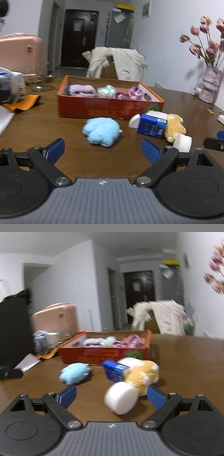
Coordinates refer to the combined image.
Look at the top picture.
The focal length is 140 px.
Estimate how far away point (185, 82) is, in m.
1.127
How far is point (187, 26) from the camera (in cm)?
101.2
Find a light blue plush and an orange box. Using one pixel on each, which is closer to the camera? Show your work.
Light blue plush: pixel (101, 131), depth ≈ 31.1 cm
Orange box: pixel (110, 109), depth ≈ 40.3 cm
Depths: 31.1 < 40.3
Closer to the camera: light blue plush
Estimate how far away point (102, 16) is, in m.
4.100
